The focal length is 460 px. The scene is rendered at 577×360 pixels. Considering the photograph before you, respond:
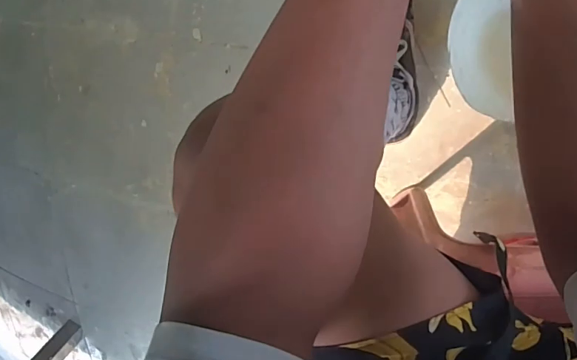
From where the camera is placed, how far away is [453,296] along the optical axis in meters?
0.363

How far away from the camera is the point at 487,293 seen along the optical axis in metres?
0.408

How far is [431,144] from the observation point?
0.684 m

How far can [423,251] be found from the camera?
354 millimetres

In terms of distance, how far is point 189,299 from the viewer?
19.8 centimetres

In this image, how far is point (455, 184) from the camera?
0.696m

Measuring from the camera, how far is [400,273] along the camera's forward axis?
0.330 m

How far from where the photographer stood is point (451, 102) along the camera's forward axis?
66.1cm

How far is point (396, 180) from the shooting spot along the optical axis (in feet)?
2.340

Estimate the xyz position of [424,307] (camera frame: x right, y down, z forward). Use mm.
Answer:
(99, 103, 337)
